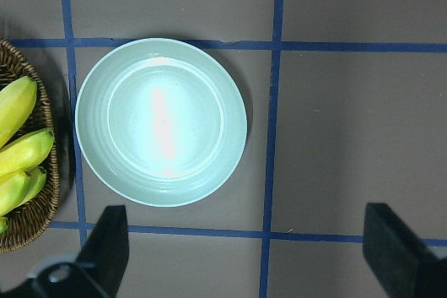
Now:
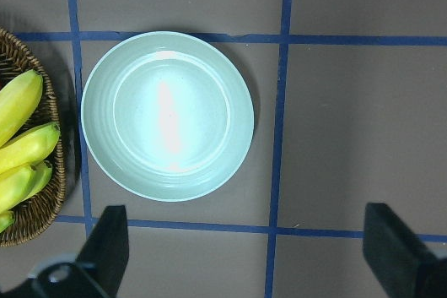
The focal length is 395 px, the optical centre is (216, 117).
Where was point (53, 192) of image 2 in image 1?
[47, 198]
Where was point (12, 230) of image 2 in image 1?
[6, 237]
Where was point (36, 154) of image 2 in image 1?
[31, 159]
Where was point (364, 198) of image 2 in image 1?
[357, 203]
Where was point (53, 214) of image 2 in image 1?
[47, 219]
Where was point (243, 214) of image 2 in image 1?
[237, 219]
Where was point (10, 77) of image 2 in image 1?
[4, 83]
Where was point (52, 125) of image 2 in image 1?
[46, 131]
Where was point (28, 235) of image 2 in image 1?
[22, 242]
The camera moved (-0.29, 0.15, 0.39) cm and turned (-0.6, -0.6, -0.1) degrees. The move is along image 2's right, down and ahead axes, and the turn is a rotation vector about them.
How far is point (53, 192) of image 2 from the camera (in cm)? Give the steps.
In image 1: (47, 198)
Lens distortion: small
Corrected for the turn = (47, 198) rotated by (0.6, 0.6, 0.1) degrees = (52, 193)
Disparity in x = 52 - 53 = -1 px, too small to triangulate
Depth ≈ 47.1 cm
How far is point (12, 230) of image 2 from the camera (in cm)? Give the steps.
In image 1: (6, 237)
Lens distortion: small
Corrected for the turn = (6, 237) rotated by (0.6, 0.6, 0.1) degrees = (12, 231)
Disparity in y = 231 - 230 = 1 px, too small to triangulate
Depth ≈ 48.8 cm
